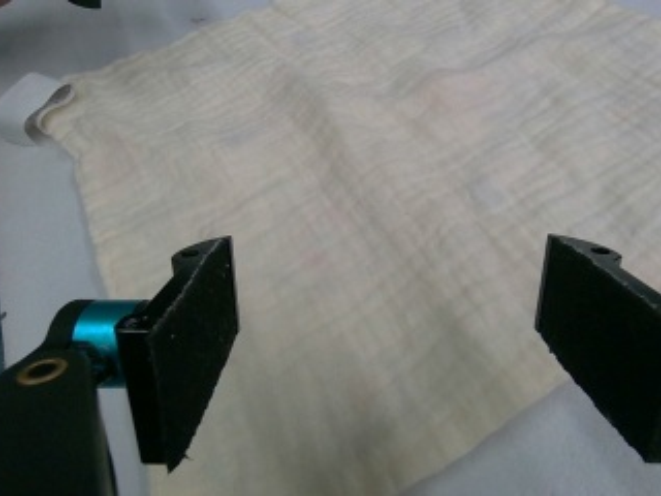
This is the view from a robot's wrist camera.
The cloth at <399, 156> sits 7.9 in from the camera.
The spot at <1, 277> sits 7.7 in from the camera.
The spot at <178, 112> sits 9.7 in from the camera.
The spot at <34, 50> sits 12.6 in from the camera.
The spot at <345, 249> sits 6.9 in from the camera.
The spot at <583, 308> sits 3.4 in from the camera.
